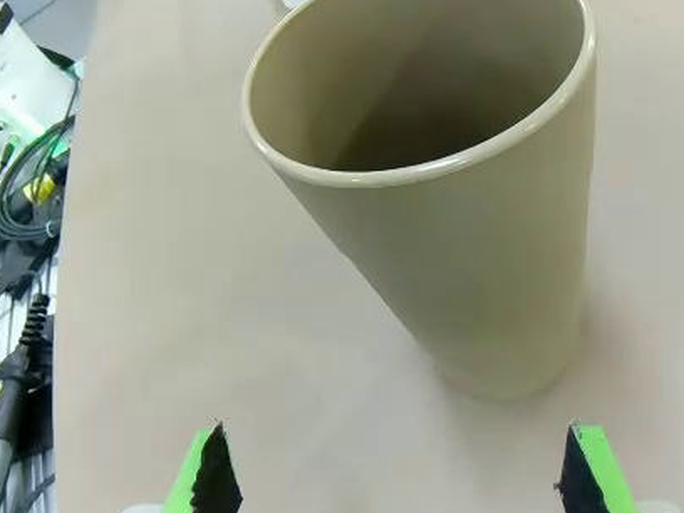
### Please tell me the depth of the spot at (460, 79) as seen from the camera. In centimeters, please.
18.2 centimeters

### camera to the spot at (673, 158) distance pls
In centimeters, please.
27.2 centimeters

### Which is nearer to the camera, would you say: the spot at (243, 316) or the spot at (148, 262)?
the spot at (243, 316)

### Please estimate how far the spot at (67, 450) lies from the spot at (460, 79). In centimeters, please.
28.2 centimeters

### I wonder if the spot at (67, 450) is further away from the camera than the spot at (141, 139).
no

